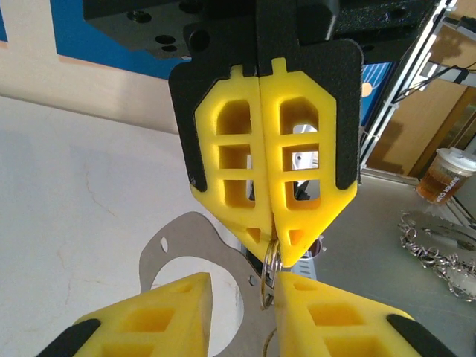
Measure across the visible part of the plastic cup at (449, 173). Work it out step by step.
Real size ≈ 14.5 cm
Edge pixels: (434, 203), (461, 150)
Size in pixels = √((461 − 434)² + (203 − 150)²) = 59 px
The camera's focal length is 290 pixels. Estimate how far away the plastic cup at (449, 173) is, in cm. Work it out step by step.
Depth = focal length × real size / size in pixels = 290 × 14.5 / 59 = 71.3 cm
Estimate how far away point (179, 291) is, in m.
0.078
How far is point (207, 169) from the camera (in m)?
0.089
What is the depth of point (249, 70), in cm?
7.6
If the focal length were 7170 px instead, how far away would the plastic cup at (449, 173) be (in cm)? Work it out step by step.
Depth = focal length × real size / size in pixels = 7170 × 14.5 / 59 = 1762.1 cm
